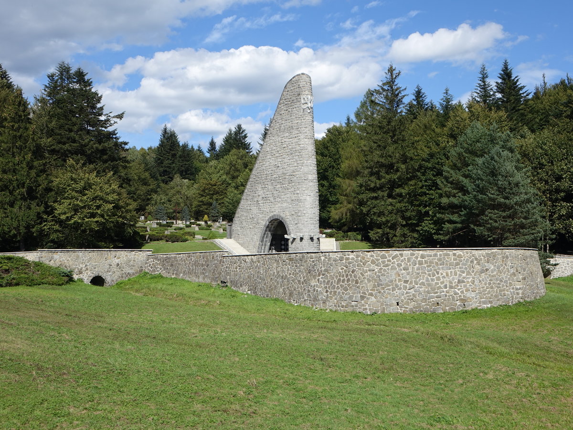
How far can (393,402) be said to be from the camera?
8688mm

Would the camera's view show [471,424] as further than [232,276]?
No

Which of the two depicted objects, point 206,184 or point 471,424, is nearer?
point 471,424

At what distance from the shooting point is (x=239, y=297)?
20.0m

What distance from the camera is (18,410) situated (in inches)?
278

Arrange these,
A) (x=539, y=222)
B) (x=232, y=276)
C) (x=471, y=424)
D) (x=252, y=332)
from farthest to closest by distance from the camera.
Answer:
(x=539, y=222)
(x=232, y=276)
(x=252, y=332)
(x=471, y=424)

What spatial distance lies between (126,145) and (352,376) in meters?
40.5

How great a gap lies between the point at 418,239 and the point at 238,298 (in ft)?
72.9

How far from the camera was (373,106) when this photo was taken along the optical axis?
46.5 metres

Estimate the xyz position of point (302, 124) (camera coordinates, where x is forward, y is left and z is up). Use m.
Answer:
(28.06, -0.93, 5.37)

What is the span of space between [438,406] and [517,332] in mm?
7048

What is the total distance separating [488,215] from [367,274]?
1487 centimetres

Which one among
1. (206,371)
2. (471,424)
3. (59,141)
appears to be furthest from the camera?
(59,141)

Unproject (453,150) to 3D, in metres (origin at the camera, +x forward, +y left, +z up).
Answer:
(34.97, -12.45, 4.78)

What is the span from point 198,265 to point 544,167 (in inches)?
1042

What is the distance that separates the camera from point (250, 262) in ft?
68.8

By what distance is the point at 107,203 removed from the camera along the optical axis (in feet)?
115

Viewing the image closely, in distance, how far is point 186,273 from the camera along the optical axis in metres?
23.8

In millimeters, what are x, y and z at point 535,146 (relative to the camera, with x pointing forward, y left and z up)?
(35500, -18764, 5137)

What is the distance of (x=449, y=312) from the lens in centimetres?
1662

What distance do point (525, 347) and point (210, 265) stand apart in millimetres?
14246

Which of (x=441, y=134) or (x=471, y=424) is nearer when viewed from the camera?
(x=471, y=424)

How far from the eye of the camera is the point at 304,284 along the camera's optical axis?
18672 millimetres
